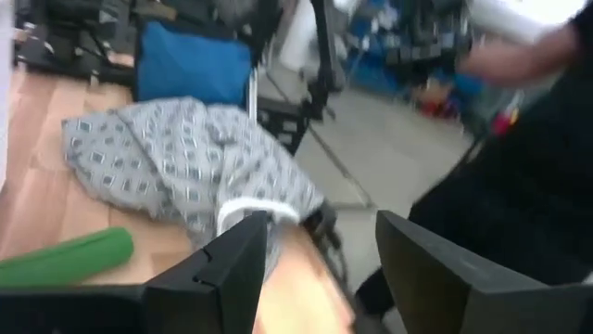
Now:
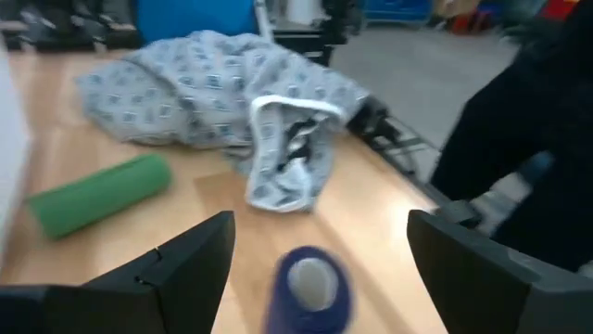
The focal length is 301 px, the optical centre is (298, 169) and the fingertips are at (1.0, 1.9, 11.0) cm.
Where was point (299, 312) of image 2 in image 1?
out of view
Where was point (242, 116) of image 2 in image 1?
[210, 208]
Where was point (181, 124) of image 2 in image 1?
[153, 201]
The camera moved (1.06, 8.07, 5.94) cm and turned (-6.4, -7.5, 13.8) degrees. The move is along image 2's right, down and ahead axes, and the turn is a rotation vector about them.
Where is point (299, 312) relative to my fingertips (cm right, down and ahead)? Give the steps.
In image 1: out of view, so can't triangulate
Depth ~ 11.3 cm
Right of the camera = (x - centre x) * depth / focal length = (299 - 298) * 11.3 / 301 = 0.0 cm
Down from the camera = (y - centre y) * depth / focal length = (312 - 169) * 11.3 / 301 = 5.4 cm
From the fingertips = (right, down, depth) - fingertips = (0.0, 5.4, 11.3) - (1.0, 1.9, 11.0) = (-1.0, 3.5, 0.3) cm
Between the fingers? no
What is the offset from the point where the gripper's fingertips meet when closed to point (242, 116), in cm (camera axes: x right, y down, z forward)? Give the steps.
In image 1: (210, 208)
Lens distortion: small
With the camera's turn undone = (210, 208) rotated by (6.4, 7.5, -13.8) degrees = (259, 188)
Parallax in y = 188 - 116 = 72 px
Pixels from centre = 188 - 169 = 19 px
Depth = (focal length * move down - pixels from centre * move ahead) / parallax = (301 * 8.07 - 19 * 5.94) / 72 = (2429.07 - 112.86) / 72 = 2316.21 / 72 = 32.2 cm
Right of the camera = (x - centre x) * depth / focal length = (242 - 298) * 32.2 / 301 = -6.0 cm
Down from the camera = (y - centre y) * depth / focal length = (116 - 169) * 32.2 / 301 = -5.7 cm
From the fingertips = (right, down, depth) - fingertips = (-6.0, -5.7, 32.2) - (1.0, 1.9, 11.0) = (-7.0, -7.6, 21.2) cm
Between the fingers? no
